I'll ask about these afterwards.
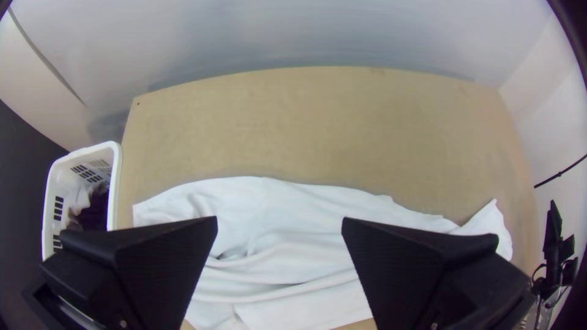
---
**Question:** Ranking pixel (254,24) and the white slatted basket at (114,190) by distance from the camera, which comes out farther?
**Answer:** Pixel (254,24).

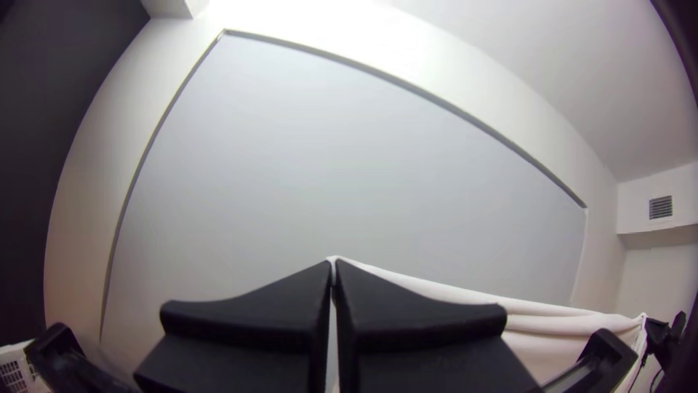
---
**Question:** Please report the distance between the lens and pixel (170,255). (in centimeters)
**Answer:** 50.7 cm.

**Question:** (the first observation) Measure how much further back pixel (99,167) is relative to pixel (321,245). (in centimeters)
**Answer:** 17.6 cm.

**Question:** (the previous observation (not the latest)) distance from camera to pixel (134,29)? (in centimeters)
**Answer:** 33.9 cm.

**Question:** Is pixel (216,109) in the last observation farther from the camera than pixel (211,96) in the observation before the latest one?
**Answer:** Yes.

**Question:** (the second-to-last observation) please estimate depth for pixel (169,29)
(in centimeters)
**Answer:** 37.5 cm.

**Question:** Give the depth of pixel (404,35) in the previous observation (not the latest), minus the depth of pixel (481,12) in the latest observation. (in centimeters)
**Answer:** -13.5 cm.

